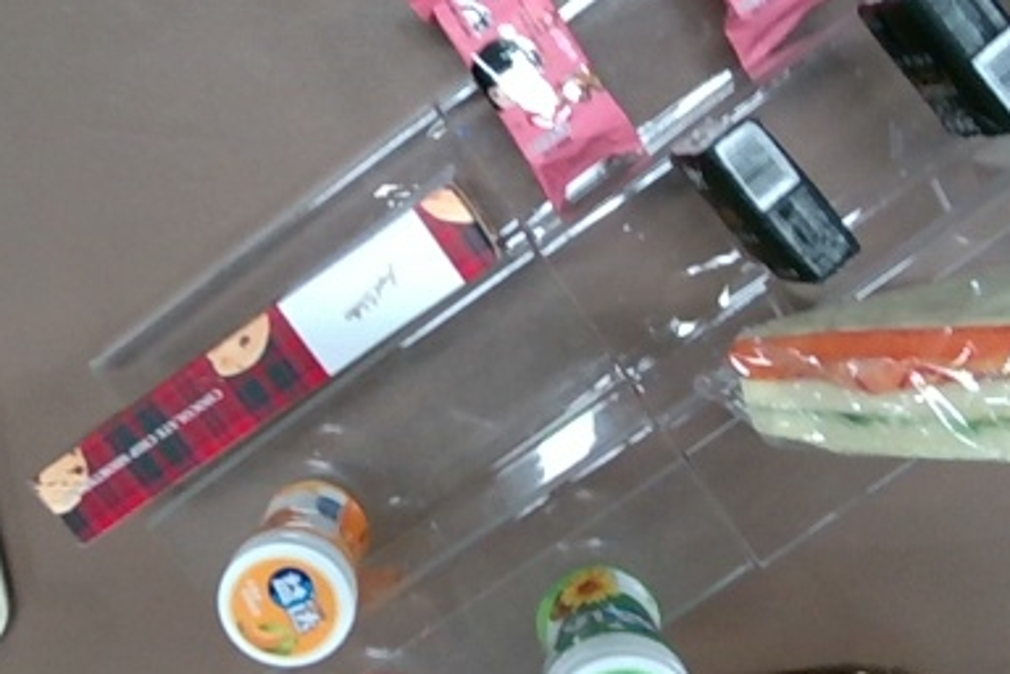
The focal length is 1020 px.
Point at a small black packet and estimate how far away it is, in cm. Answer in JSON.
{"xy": [745, 175], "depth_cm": 39.8}
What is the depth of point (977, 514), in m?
0.568
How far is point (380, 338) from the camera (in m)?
0.448
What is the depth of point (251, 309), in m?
0.559
